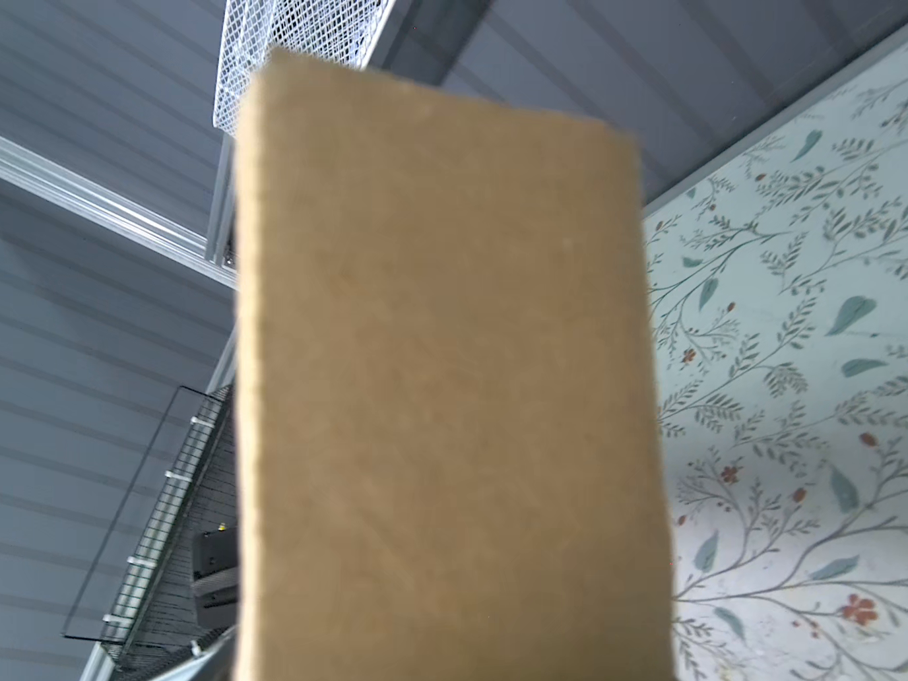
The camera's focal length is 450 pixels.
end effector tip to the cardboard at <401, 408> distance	0.061 m
